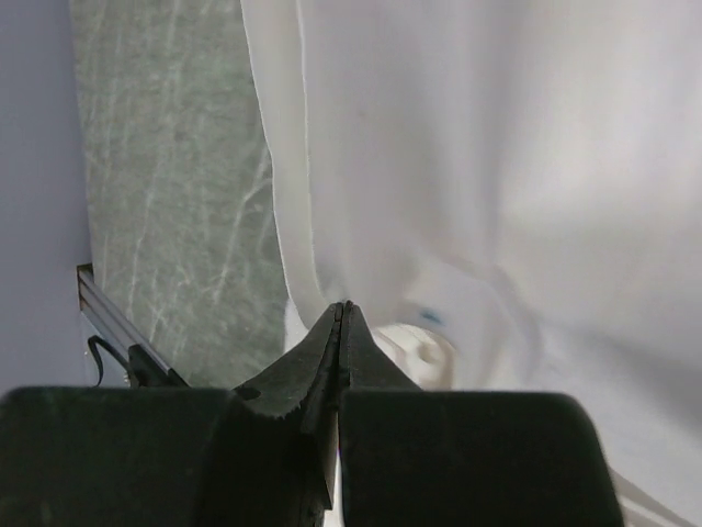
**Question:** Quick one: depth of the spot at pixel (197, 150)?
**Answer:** Around 0.336 metres

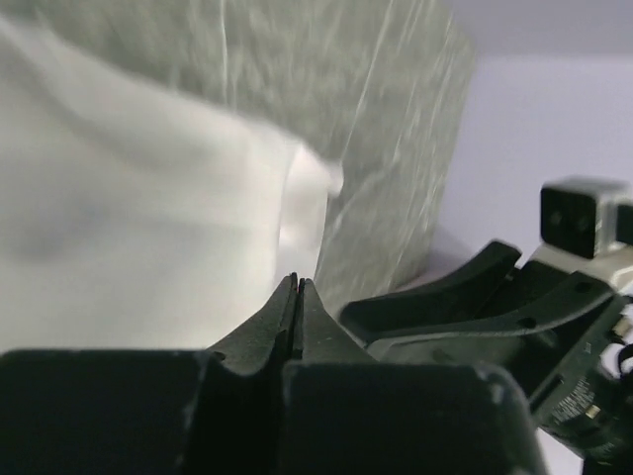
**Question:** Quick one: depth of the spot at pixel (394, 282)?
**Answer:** Around 0.601 metres

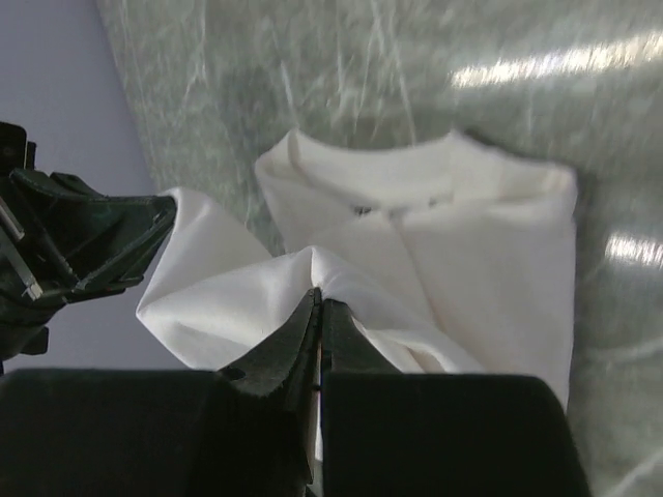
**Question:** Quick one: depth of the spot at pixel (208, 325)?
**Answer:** Around 0.198 metres

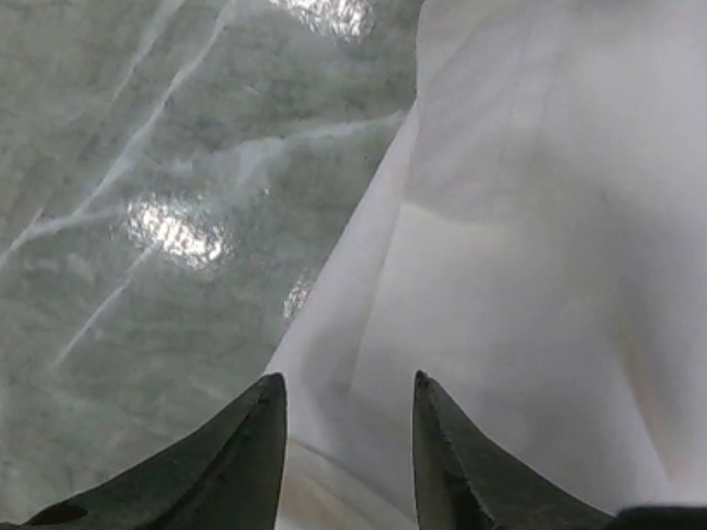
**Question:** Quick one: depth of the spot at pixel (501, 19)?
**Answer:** Around 0.149 metres

